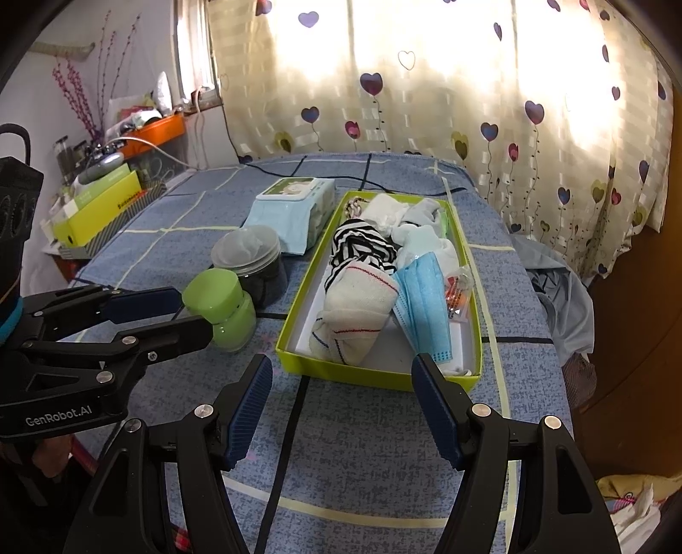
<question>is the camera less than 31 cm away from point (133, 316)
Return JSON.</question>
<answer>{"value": true}</answer>
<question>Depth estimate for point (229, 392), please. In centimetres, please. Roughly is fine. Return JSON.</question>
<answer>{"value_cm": 8}</answer>
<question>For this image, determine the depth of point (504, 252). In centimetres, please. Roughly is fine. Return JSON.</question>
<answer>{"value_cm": 31}</answer>
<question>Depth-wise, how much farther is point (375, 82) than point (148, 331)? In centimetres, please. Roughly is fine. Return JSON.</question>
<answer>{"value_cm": 40}</answer>
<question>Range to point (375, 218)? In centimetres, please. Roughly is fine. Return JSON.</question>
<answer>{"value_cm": 26}</answer>
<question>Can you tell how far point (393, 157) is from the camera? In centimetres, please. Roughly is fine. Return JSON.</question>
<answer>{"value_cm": 57}</answer>
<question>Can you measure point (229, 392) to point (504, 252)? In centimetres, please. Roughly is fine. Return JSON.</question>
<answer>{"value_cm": 36}</answer>
